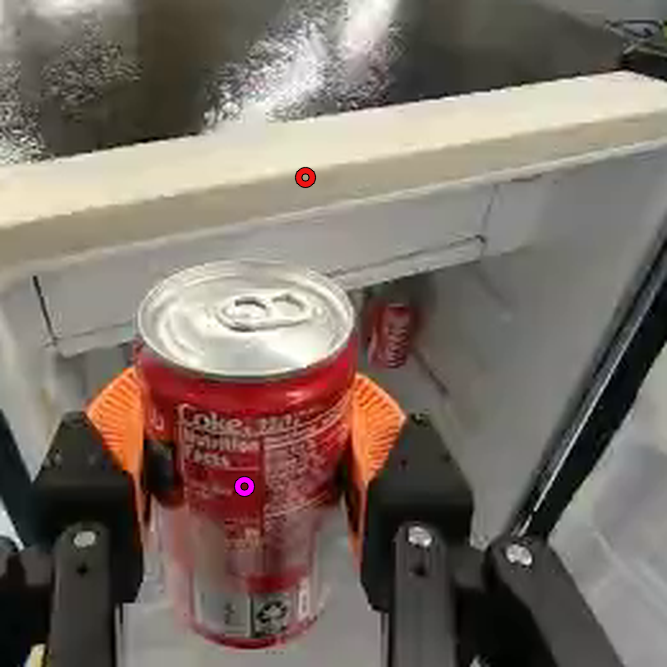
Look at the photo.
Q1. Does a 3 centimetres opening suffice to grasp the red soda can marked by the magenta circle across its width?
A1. No

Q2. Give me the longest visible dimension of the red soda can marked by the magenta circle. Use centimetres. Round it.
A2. 11

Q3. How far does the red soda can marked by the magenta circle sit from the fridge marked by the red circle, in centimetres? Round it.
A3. 16

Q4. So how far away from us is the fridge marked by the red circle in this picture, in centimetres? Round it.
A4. 28

